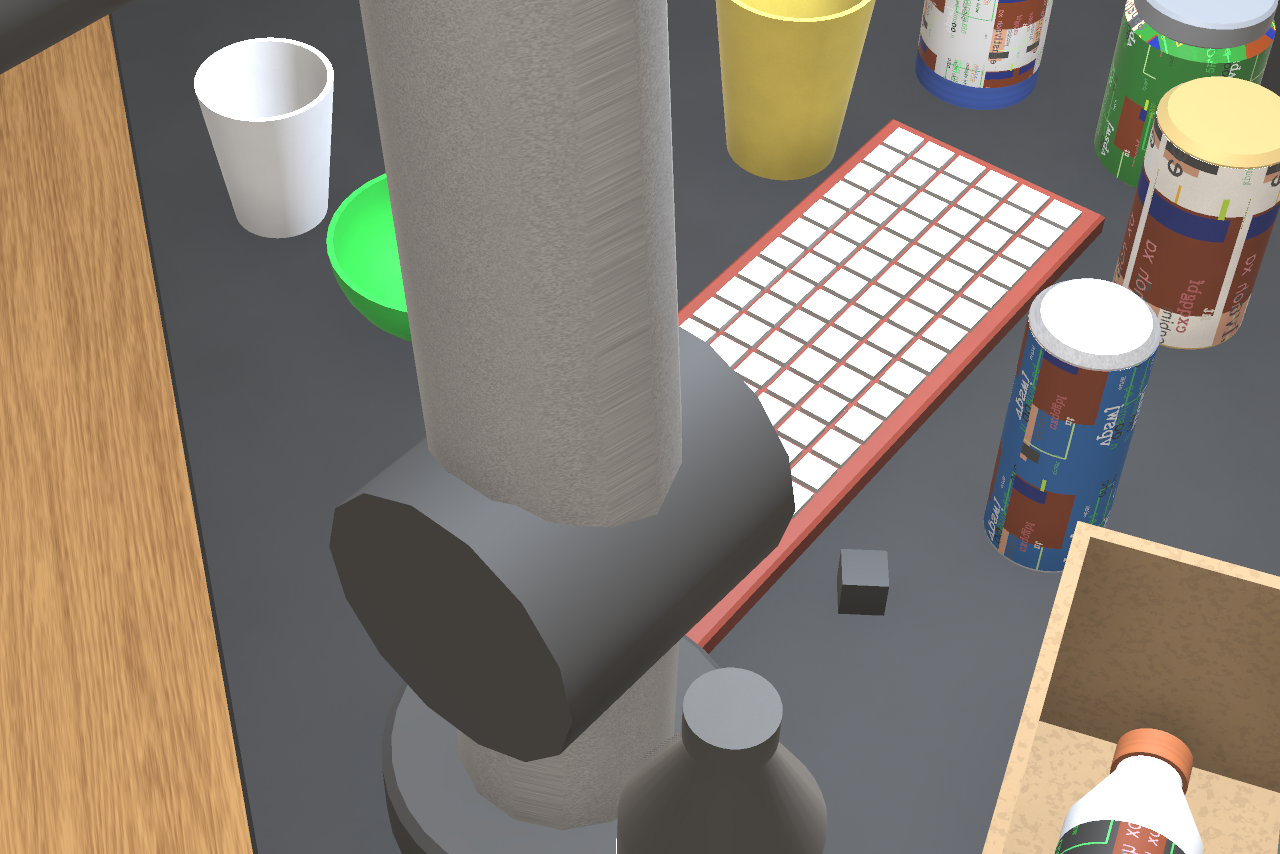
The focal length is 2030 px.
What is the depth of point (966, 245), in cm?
102.5
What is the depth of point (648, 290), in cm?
59.6
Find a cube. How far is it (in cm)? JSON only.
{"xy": [862, 582], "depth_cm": 86.8}
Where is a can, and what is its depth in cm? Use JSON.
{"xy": [1069, 418], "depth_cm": 82.6}
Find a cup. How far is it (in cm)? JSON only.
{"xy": [275, 149], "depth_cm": 99.1}
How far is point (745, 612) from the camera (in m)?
0.88
